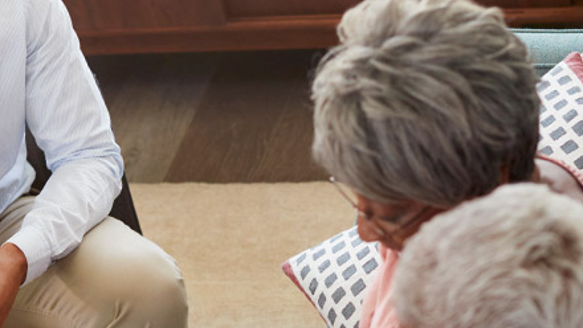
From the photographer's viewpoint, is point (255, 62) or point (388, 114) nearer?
point (388, 114)

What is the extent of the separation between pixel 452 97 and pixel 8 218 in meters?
1.05

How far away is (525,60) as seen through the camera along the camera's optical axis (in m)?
1.06

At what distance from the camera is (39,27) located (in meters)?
1.83

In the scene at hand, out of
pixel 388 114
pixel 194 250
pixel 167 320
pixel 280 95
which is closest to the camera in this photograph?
pixel 388 114

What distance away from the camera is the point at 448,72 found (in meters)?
1.03

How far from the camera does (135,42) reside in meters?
3.03

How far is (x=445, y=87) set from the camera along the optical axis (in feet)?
3.33

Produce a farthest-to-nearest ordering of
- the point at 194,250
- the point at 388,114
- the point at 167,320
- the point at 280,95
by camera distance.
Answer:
the point at 280,95, the point at 194,250, the point at 167,320, the point at 388,114

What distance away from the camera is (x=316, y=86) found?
3.63ft

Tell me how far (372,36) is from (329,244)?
578 millimetres

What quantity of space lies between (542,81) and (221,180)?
1.28 m

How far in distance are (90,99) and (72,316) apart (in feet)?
1.15

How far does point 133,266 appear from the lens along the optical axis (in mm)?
1745

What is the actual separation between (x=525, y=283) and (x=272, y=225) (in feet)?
5.61

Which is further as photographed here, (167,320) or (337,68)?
(167,320)

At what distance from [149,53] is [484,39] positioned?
231cm

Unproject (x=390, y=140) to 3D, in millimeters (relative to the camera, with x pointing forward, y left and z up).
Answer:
(1023, -84, 20)

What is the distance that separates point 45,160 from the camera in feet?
6.43

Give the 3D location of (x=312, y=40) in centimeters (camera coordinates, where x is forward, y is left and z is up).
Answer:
(291, -5, 30)

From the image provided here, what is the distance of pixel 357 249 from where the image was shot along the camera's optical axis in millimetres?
1547

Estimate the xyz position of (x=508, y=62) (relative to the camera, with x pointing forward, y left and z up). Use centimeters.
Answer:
(105, -19, 9)

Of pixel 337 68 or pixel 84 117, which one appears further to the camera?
pixel 84 117
